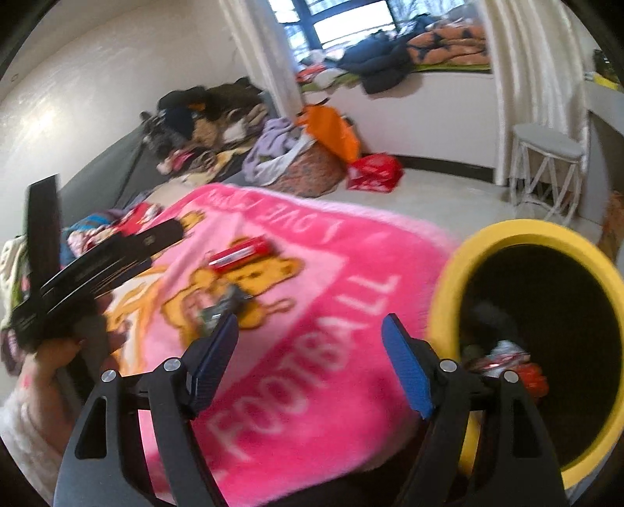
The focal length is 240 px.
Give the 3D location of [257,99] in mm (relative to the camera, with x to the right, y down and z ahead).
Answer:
(-416, -1219, 1546)

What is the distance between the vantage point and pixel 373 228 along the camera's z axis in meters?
0.308

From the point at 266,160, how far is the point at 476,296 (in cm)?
143.7

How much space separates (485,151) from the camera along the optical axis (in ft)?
3.187

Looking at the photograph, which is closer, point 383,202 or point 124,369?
point 124,369

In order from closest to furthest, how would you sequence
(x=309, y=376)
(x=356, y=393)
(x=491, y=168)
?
1. (x=356, y=393)
2. (x=309, y=376)
3. (x=491, y=168)

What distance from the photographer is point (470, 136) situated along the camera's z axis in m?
0.981

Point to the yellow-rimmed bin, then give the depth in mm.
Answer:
[449,280], 171 mm

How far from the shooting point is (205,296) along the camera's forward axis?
318 millimetres

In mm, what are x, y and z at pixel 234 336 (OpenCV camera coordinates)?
(-36, 38, 106)

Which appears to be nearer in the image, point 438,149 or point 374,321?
point 374,321

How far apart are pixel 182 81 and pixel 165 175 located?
42.49 inches

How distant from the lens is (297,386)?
191mm

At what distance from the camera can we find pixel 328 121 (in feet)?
4.234

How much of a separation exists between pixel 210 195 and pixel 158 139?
1.243 meters

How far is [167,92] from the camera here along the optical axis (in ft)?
5.398

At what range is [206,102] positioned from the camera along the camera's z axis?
124.7cm

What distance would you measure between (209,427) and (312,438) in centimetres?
9.9
